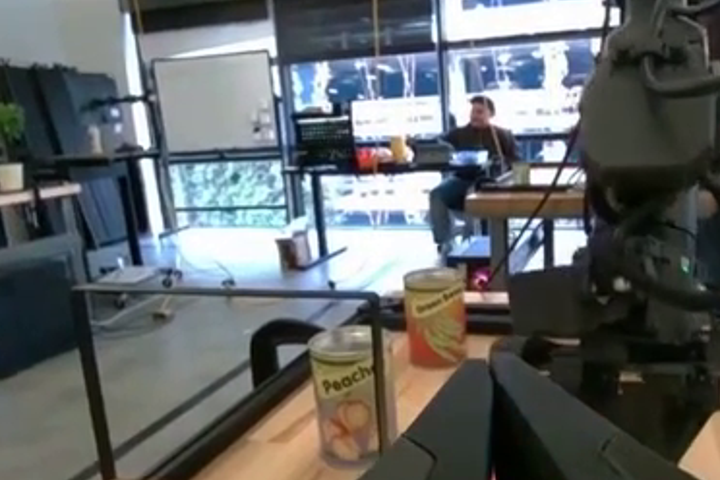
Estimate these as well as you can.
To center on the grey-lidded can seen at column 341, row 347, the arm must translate left.
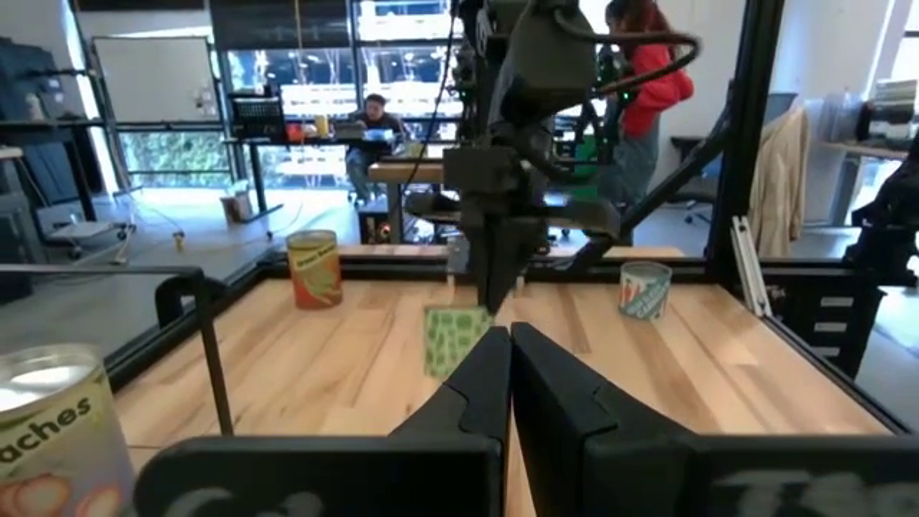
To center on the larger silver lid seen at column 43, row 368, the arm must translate left.
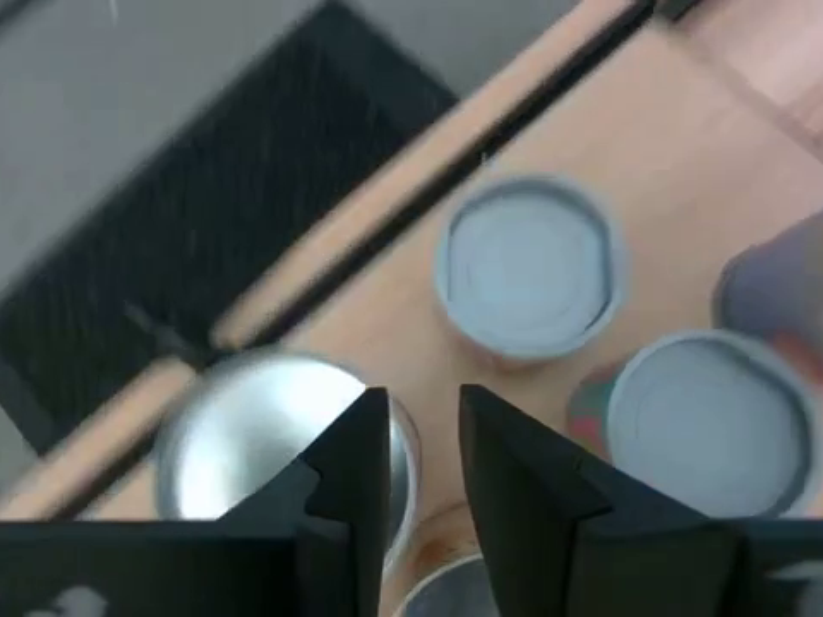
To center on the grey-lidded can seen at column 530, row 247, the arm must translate right.
